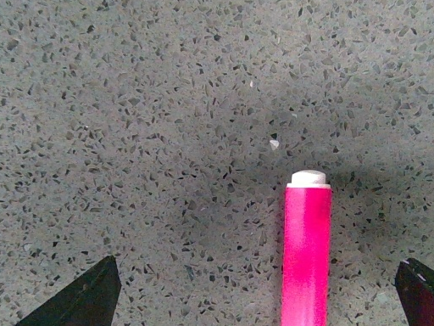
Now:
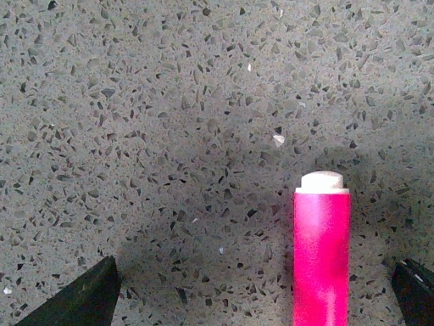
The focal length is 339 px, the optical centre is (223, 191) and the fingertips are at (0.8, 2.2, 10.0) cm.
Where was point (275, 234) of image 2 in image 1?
[269, 222]
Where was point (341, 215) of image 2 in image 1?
[323, 205]
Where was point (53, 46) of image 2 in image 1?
[90, 62]
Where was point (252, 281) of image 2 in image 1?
[249, 261]
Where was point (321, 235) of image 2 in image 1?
[307, 222]
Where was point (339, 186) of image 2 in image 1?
[322, 182]
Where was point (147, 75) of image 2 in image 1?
[167, 88]
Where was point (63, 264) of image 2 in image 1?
[92, 243]
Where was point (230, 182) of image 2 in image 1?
[233, 178]
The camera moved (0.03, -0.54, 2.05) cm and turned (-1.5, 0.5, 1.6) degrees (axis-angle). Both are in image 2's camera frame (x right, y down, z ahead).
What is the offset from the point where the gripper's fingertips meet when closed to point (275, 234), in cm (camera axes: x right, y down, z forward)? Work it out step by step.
Match in image 1: (269, 222)
Lens distortion: small
Corrected for the turn = (269, 222) rotated by (1.5, -0.5, -1.6) degrees = (267, 212)
Parallax in y = 212 - 234 = -22 px
Pixels from centre = 212 - 191 = 21 px
Depth = (focal length * move down - pixels from centre * move ahead) / parallax = (339 * (-0.54) - 21 * 2.05) / (-22) = (-183.06 - 43.05) / (-22) = -226.11 / (-22) = 10.3 cm
Right of the camera = (x - centre x) * depth / focal length = (275 - 223) * 10.3 / 339 = 1.6 cm
Down from the camera = (y - centre y) * depth / focal length = (234 - 191) * 10.3 / 339 = 1.3 cm
Offset = (right, down, depth) - fingertips = (1.6, 1.3, 10.3) - (0.8, 2.2, 10.0) = (0.8, -0.9, 0.3) cm
If I closed now, would that point be between the fingertips? maybe
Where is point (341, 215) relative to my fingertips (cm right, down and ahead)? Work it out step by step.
Match in image 1: (323, 205)
Lens distortion: small
Corrected for the turn = (323, 205) rotated by (1.5, -0.5, -1.6) degrees = (320, 193)
Parallax in y = 193 - 215 = -22 px
Pixels from centre = 193 - 191 = 2 px
Depth = (focal length * move down - pixels from centre * move ahead) / parallax = (339 * (-0.54) - 2 * 2.05) / (-22) = (-183.06 - 4.1) / (-22) = -187.16 / (-22) = 8.5 cm
Right of the camera = (x - centre x) * depth / focal length = (341 - 223) * 8.5 / 339 = 3.0 cm
Down from the camera = (y - centre y) * depth / focal length = (215 - 191) * 8.5 / 339 = 0.6 cm
Offset = (right, down, depth) - fingertips = (3.0, 0.6, 8.5) - (0.8, 2.2, 10.0) = (2.2, -1.6, -1.5) cm
If I closed now, would that point be between the fingertips? no
